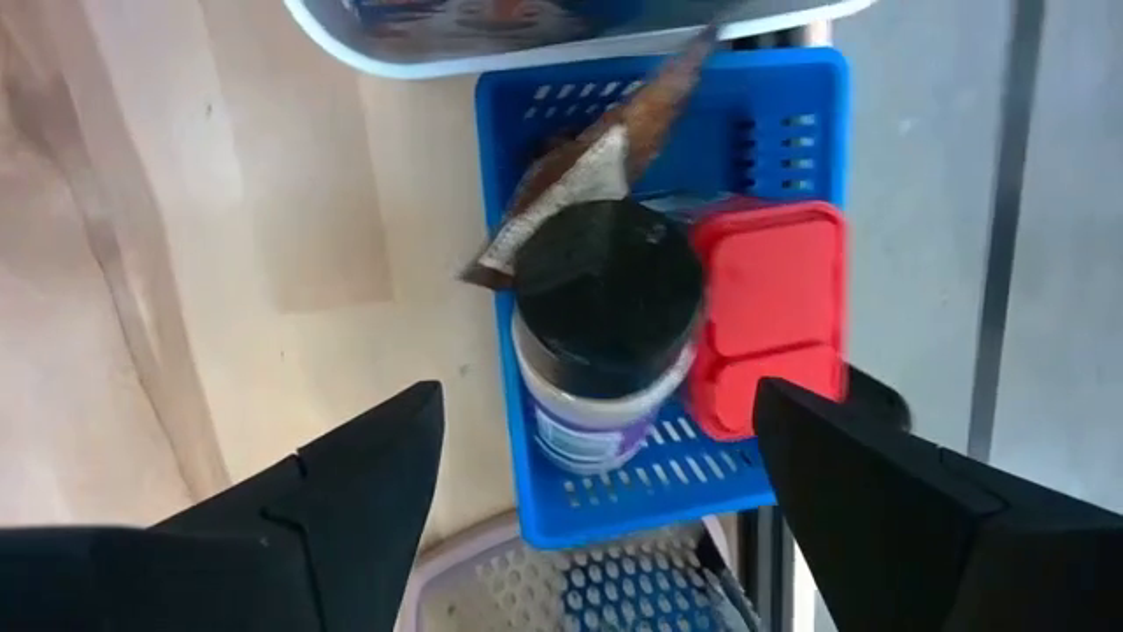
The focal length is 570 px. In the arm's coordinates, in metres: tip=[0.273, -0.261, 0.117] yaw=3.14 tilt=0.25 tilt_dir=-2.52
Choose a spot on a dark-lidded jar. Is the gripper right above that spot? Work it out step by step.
Dark-lidded jar: at (606, 299)
Where the gripper would land: (594, 383)
Offset right in the picture ~ 0.003 m
Offset up in the picture ~ 0.018 m
Picture right, in the arm's axes = (cos(yaw), sin(yaw)) = (cos(3.14), sin(3.14)) = (-1.000, 0.002)
Picture up, in the arm's axes = (-sin(yaw), cos(yaw)) = (-0.002, -1.000)
Move = offset right * picture right + offset up * picture up = 0.003 * (-1.000, 0.002) + 0.018 * (-0.002, -1.000) = (-0.003, -0.018) m
Target = tip + move = (0.273, -0.261) + (-0.003, -0.018) = (0.270, -0.279) m
Length of the move = sqrt((-0.003)**2 + (-0.018)**2) = 0.018 m
Lined up (within 0.02 m)? 0.018 < 0.02, so yes
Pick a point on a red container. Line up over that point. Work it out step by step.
Red container: at (767, 316)
Where the gripper would land: (594, 383)
Offset right in the picture ~ 0.057 m
Offset up in the picture ~ 0.006 m
Picture right, in the arm's axes = (cos(yaw), sin(yaw)) = (cos(3.14), sin(3.14)) = (-1.000, 0.002)
Picture up, in the arm's axes = (-sin(yaw), cos(yaw)) = (-0.002, -1.000)
Move = offset right * picture right + offset up * picture up = 0.057 * (-1.000, 0.002) + 0.006 * (-0.002, -1.000) = (-0.057, -0.006) m
Target = tip + move = (0.273, -0.261) + (-0.057, -0.006) = (0.216, -0.267) m
Length of the move = sqrt((-0.057)**2 + (-0.006)**2) = 0.057 m
Already lined up (within 0.02 m)? 0.057 >= 0.02, so no
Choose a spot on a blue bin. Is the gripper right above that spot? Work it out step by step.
Blue bin: at (716, 155)
Where the gripper would land: (594, 383)
Offset right in the picture ~ 0.077 m
Offset up in the picture ~ 0.054 m
Picture right, in the arm's axes = (cos(yaw), sin(yaw)) = (cos(3.14), sin(3.14)) = (-1.000, 0.002)
Picture up, in the arm's axes = (-sin(yaw), cos(yaw)) = (-0.002, -1.000)
Move = offset right * picture right + offset up * picture up = 0.077 * (-1.000, 0.002) + 0.054 * (-0.002, -1.000) = (-0.077, -0.054) m
Target = tip + move = (0.273, -0.261) + (-0.077, -0.054) = (0.196, -0.315) m
Length of the move = sqrt((-0.077)**2 + (-0.054)**2) = 0.094 m
Lined up (within 0.02 m)? 0.094 >= 0.02, so no
